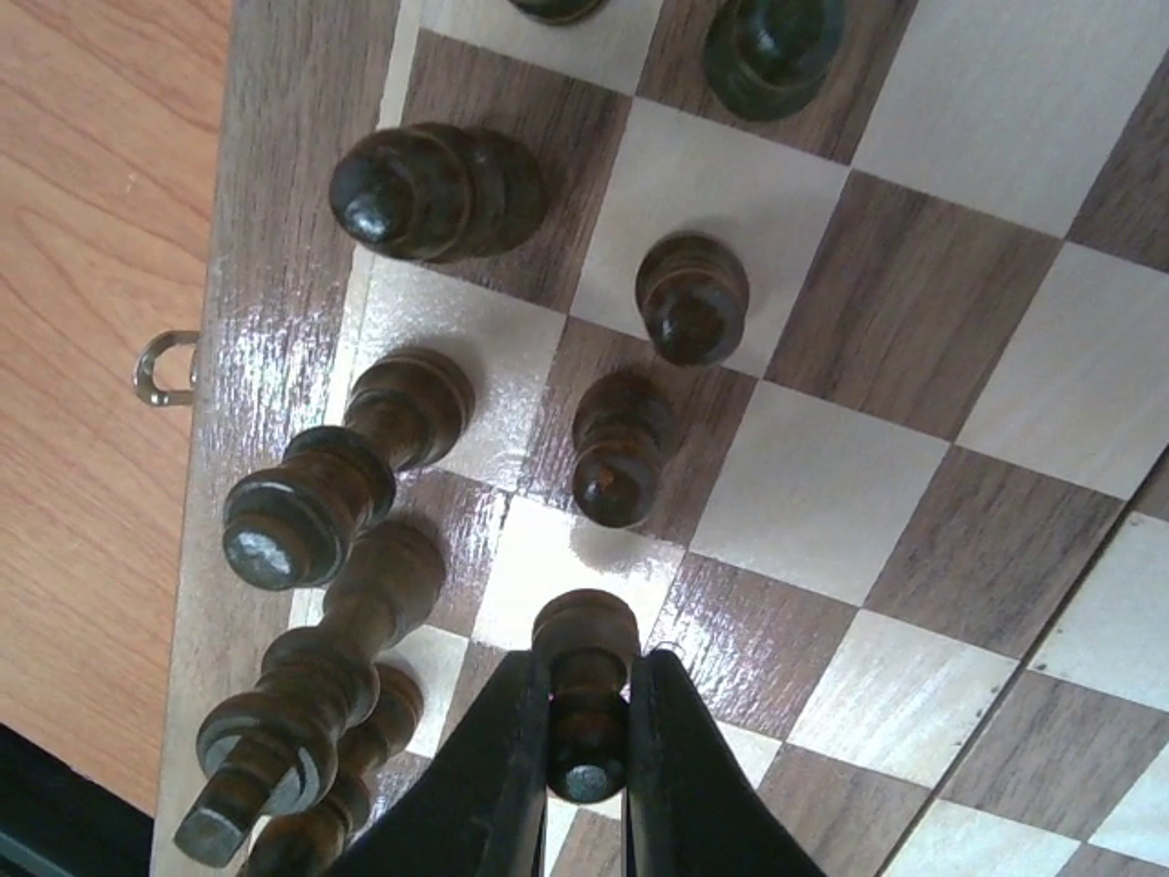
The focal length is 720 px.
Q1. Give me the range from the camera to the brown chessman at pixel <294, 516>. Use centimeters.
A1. Close to 7.0 centimeters.

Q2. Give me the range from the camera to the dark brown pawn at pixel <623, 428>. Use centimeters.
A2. Close to 9.2 centimeters.

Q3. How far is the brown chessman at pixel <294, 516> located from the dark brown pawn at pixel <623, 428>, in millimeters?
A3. Looks like 41 millimeters.

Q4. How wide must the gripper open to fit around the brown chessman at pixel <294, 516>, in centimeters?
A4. It's about 1.3 centimeters across.

